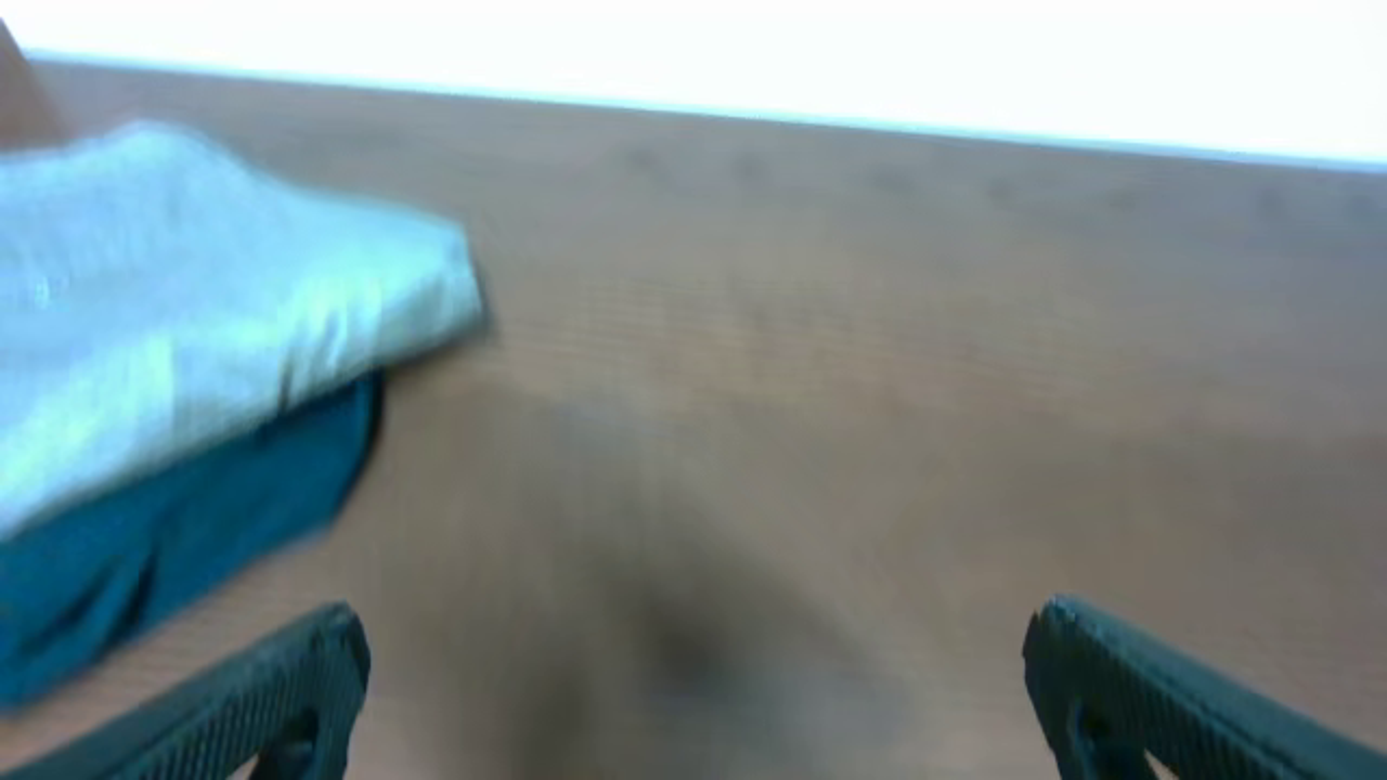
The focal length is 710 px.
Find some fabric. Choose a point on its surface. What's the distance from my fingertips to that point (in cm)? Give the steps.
Where the fingertips would meet: at (692, 640), depth ≈ 9.5 cm
Fabric: at (102, 570), depth ≈ 25.4 cm
Ahead = object depth - fingertip depth = 25.4 - 9.5 = 15.9 cm
Right of the fingertips ≈ -21.6 cm
Down from the fingertips ≈ 3.2 cm
Total distance = √(ahead² + right² + down²) = √(15.9² + (-21.6)² + 3.2²) = 27.0 cm
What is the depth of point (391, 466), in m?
0.330
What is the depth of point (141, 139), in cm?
42.1
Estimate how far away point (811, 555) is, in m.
0.317
